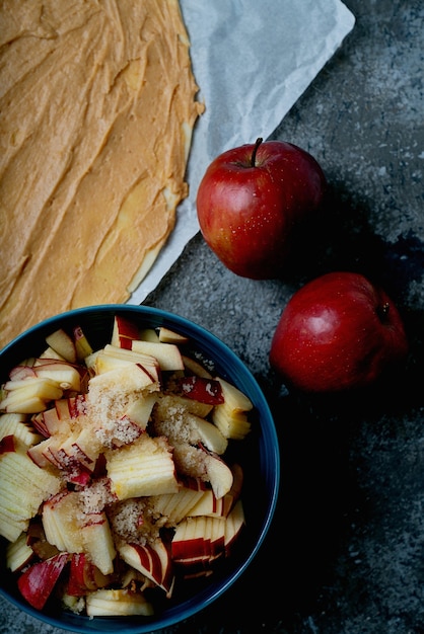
[request] From the camera, how far is the spot at (383,45)?
[reply] About 73.1 centimeters.
[request] Which is the far one, the chopped apple piece at (142,469) or the spot at (401,132)?
[reply] The spot at (401,132).
[request] From this vantage point, how far off is the spot at (57,134)?
[reply] About 72.2 centimeters.
[request] What distance is there between the spot at (401,132) and the chopped apple piece at (142,469)?
[reply] About 30.9 centimeters.
